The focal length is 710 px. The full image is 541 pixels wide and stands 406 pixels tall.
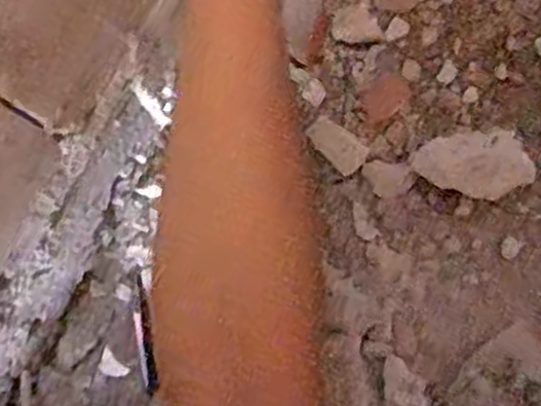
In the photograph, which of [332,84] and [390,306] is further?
[332,84]

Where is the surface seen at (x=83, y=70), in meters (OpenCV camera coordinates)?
(-0.131, -0.097, 0.544)

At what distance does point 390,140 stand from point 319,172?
7.9 centimetres

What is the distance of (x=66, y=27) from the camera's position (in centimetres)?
50.4

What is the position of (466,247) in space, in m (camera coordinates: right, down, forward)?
(0.191, 0.044, 0.676)

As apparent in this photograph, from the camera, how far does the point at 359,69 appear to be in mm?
728

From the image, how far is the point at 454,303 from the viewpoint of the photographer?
0.659 meters

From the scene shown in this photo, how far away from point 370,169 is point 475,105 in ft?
0.417

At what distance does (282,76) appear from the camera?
705 mm

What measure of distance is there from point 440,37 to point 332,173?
18.6cm

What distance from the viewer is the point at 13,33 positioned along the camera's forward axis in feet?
1.526

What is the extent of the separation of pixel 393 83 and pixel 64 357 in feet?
1.303

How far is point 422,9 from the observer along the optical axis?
0.728m

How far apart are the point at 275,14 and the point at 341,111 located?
0.380 feet

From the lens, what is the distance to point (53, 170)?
572mm

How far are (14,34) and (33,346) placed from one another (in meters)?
0.306

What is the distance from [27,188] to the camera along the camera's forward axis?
1.813ft

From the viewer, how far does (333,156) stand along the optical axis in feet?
2.305

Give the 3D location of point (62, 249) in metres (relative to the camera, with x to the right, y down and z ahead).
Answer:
(-0.167, 0.036, 0.644)
